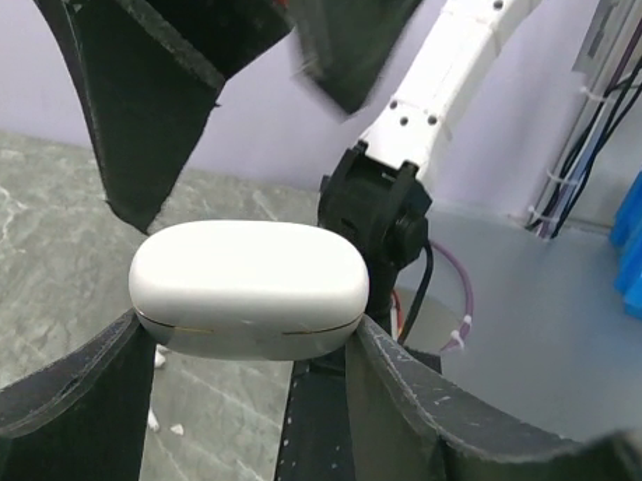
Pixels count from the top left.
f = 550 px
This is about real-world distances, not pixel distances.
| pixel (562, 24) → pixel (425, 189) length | 362 mm. |
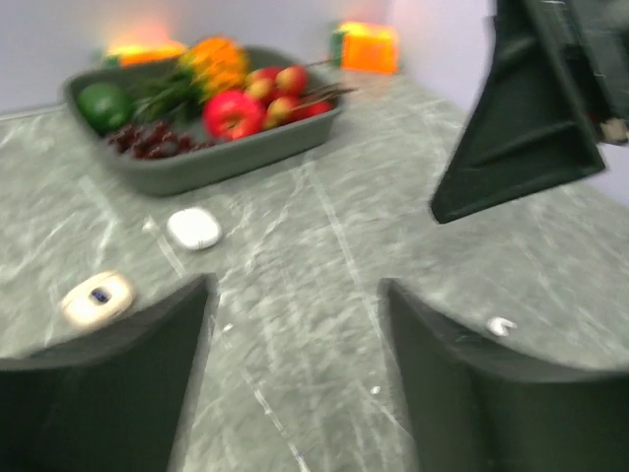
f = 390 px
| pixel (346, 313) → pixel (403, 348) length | 275 mm. |
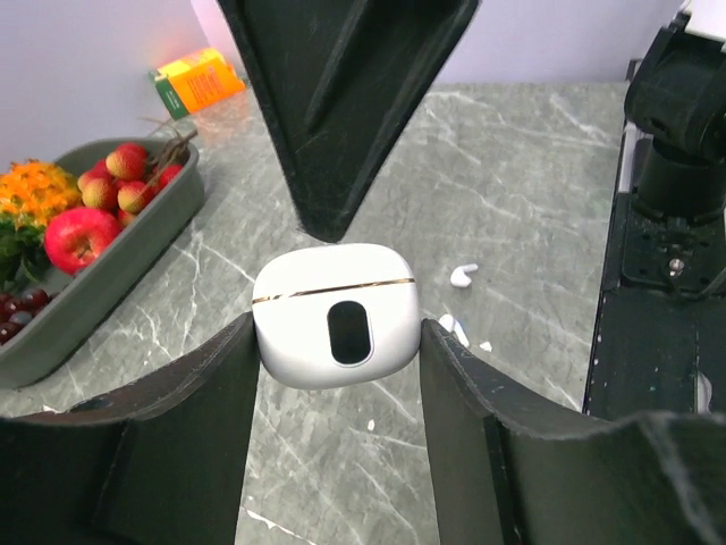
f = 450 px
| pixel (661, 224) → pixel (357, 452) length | 312 mm. |
